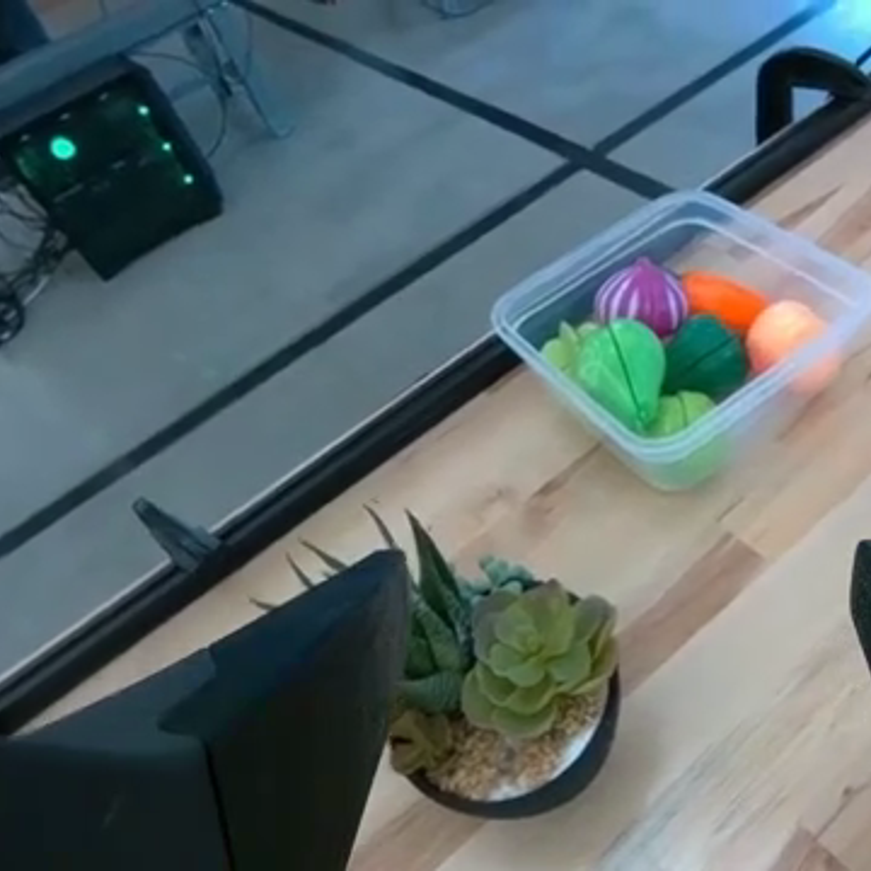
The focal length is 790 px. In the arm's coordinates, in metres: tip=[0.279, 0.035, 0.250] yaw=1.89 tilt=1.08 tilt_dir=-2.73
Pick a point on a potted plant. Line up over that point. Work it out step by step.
Potted plant: pixel (506, 710)
Where the gripper would land: below the image
Error right in the image ≈ -0.063 m
Error up in the image ≈ 0.068 m
Image right, in the arm's axes = (cos(yaw), sin(yaw)) = (cos(1.89), sin(1.89)) = (-0.314, 0.949)
Image up, in the arm's axes = (-sin(yaw), cos(yaw)) = (-0.949, -0.314)
Move = error right × image right + error up × image up = -0.063 × (-0.314, 0.949) + 0.068 × (-0.949, -0.314) = (-0.045, -0.081) m
Target = tip + move = (0.279, 0.035) + (-0.045, -0.081) = (0.234, -0.046) m
Length of the move = √((-0.045)² + (-0.081)²) = 0.093 m
Lined up to begin with (within 0.02 m)? 0.093 ≥ 0.02, so no
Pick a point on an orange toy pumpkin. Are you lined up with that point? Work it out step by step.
Orange toy pumpkin: pixel (722, 298)
Where the gripper would land: below the image
Error right in the image ≈ 0.056 m
Error up in the image ≈ 0.328 m
Image right, in the arm's axes = (cos(yaw), sin(yaw)) = (cos(1.89), sin(1.89)) = (-0.314, 0.949)
Image up, in the arm's axes = (-sin(yaw), cos(yaw)) = (-0.949, -0.314)
Move = error right × image right + error up × image up = 0.056 × (-0.314, 0.949) + 0.328 × (-0.949, -0.314) = (-0.329, -0.050) m
Target = tip + move = (0.279, 0.035) + (-0.329, -0.050) = (-0.050, -0.015) m
Length of the move = √((-0.329)² + (-0.050)²) = 0.333 m
Lined up (within 0.02 m)? 0.333 ≥ 0.02, so no
